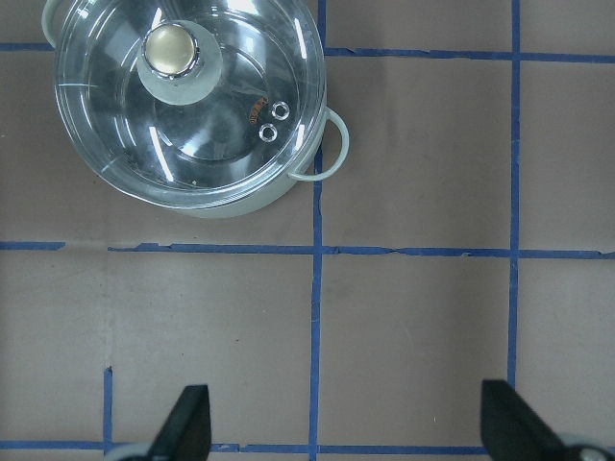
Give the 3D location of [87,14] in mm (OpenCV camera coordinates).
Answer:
(-204, -192, 399)

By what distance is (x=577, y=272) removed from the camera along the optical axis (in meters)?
0.538

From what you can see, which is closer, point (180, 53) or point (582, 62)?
point (180, 53)

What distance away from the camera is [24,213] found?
1.721 ft

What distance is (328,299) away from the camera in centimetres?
53.2

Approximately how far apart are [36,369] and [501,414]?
56.2 cm

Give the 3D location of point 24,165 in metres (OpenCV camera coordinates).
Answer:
(-0.343, -0.073, 0.525)

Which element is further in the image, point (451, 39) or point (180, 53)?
point (451, 39)

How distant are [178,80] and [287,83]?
14.6cm

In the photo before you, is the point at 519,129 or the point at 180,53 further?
the point at 519,129

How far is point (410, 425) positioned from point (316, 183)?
312 millimetres

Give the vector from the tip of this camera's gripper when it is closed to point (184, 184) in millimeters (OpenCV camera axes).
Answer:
(-138, -102, 282)

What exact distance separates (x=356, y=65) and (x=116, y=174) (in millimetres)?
303

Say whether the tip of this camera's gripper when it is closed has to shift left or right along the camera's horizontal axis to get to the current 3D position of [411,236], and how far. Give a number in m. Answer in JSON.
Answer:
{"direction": "right", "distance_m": 0.107}

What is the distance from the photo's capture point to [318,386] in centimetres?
53.0

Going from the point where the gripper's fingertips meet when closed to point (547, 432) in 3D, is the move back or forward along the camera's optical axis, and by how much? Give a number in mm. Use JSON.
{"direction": "back", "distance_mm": 48}

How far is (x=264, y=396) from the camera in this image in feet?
1.736

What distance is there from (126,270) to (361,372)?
0.305 meters

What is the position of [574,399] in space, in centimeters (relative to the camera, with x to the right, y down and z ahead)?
(31.7, 20.9, 53.6)

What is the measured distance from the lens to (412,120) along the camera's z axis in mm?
535

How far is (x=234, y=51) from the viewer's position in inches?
18.03

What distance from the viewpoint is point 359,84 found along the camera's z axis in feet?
1.750

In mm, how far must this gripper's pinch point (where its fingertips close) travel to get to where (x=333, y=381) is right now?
392

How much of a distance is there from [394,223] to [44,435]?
488mm

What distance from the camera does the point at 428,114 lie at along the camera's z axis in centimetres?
53.5
